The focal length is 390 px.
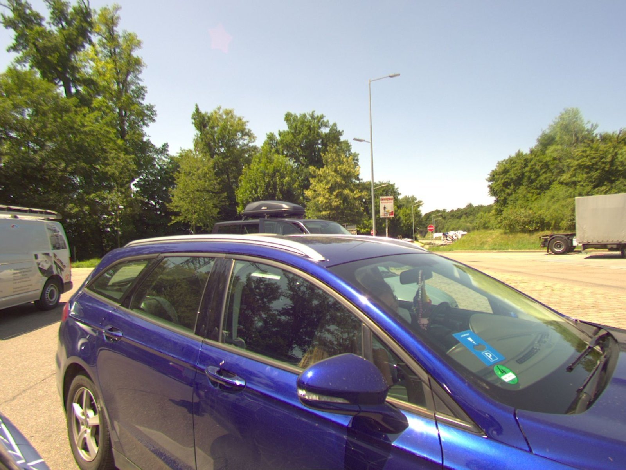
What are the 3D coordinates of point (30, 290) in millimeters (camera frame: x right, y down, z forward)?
(-5553, 1068, 7695)

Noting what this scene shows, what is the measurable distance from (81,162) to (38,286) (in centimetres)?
2119

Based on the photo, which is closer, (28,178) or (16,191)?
(16,191)

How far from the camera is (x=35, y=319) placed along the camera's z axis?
7.51 metres

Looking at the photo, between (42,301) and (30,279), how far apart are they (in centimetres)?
79

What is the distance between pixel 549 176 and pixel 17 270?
165 ft

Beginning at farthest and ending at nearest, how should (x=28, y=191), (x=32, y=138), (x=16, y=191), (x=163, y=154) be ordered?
(x=163, y=154), (x=32, y=138), (x=28, y=191), (x=16, y=191)

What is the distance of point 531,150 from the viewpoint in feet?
161

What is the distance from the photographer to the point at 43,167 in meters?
26.4

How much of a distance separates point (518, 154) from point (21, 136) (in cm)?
5015

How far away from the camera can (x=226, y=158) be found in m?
47.5

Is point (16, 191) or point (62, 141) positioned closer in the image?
point (16, 191)

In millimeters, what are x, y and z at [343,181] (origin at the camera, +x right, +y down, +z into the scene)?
(1938, -3286, 24584)

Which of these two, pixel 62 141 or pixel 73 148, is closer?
pixel 62 141

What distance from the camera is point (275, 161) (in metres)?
35.9

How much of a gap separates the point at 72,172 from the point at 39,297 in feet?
66.4

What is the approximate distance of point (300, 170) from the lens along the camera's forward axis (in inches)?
2715

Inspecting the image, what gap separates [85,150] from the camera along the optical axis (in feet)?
90.1

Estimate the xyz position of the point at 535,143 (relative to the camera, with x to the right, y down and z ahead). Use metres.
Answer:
(33.53, -13.44, 58.83)

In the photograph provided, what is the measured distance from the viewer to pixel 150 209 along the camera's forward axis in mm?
40803

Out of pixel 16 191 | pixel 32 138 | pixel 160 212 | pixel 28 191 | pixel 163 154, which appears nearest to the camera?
pixel 16 191

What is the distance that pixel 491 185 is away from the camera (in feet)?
161

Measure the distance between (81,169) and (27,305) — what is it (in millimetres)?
20705
